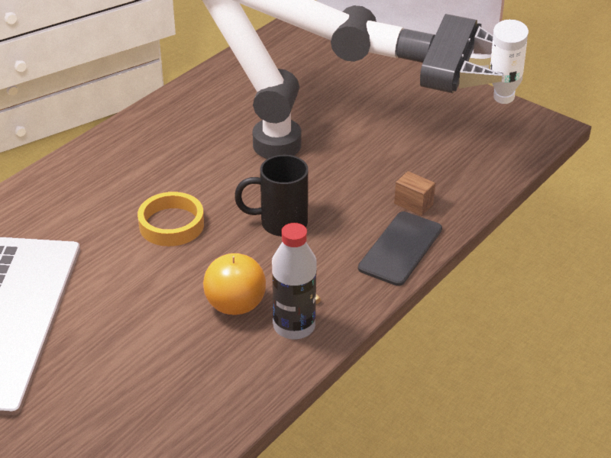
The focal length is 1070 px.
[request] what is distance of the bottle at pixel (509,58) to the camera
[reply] The depth is 1.47 m.
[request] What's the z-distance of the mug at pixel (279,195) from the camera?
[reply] Estimated at 1.47 m.
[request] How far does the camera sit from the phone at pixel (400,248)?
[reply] It's roughly 1.49 m from the lens.
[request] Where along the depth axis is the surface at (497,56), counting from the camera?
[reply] It's roughly 1.47 m from the lens.
